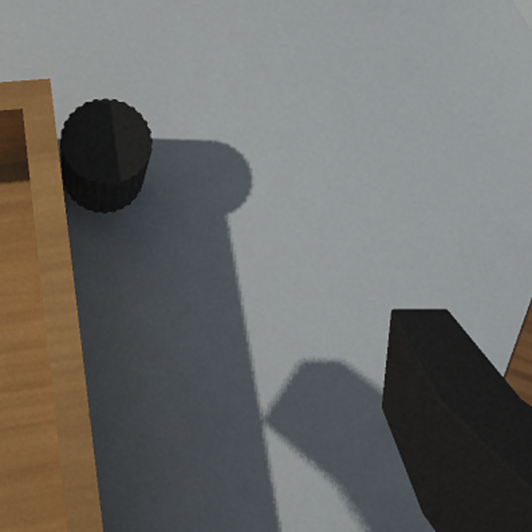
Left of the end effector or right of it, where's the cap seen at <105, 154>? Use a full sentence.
To grasp the cap seen at <105, 154>, the jaws have to slide left.
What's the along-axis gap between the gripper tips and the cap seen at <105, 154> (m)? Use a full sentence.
Projected onto the approach axis, the distance from the fingertips to the cap seen at <105, 154> comes to 0.069 metres.
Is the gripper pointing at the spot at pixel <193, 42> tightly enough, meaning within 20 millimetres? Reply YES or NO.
NO
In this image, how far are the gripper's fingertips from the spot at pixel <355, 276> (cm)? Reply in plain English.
Straight-line range from the fingertips to the spot at pixel <355, 276>: 10.2 centimetres.
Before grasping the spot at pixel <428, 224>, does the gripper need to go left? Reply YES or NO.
NO
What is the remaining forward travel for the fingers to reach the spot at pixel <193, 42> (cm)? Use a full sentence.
Along the tool axis, the spot at pixel <193, 42> sits beyond the tool tip by 12.1 centimetres.
